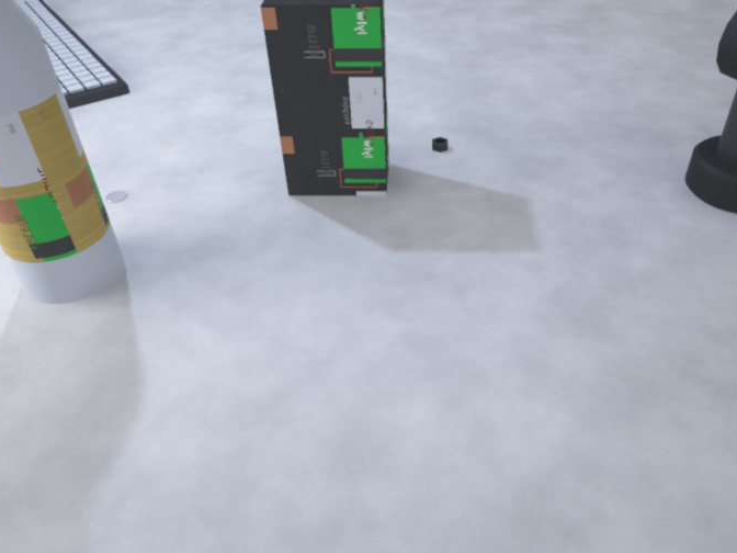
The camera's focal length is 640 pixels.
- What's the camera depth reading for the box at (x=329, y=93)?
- 53.6 centimetres
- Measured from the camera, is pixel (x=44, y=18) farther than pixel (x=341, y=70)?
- Yep
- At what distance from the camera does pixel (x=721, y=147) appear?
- 55.4 centimetres
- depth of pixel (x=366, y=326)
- 46.3 centimetres
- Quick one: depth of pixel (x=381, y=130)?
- 55.3 centimetres
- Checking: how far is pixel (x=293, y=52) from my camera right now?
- 51.6 centimetres
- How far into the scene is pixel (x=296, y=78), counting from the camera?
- 53.0 centimetres
